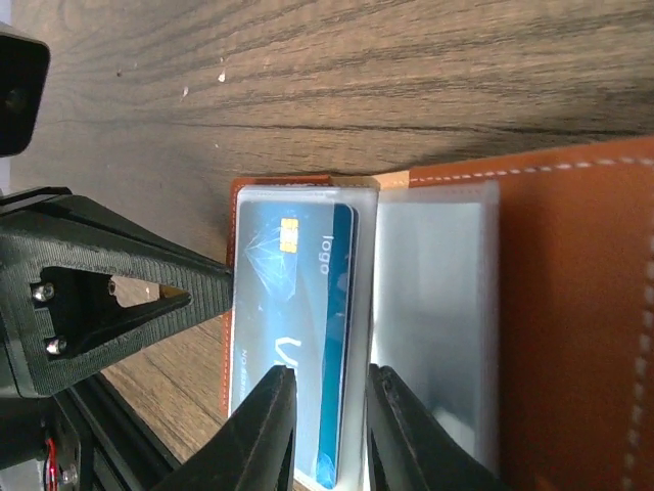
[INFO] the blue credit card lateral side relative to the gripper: left
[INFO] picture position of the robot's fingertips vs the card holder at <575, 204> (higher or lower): lower
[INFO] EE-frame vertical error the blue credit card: up: 17 mm
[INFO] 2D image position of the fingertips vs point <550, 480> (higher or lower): higher
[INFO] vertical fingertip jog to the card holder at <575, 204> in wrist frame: up: 45 mm
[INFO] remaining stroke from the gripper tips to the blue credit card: 45 mm
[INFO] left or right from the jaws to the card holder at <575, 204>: right
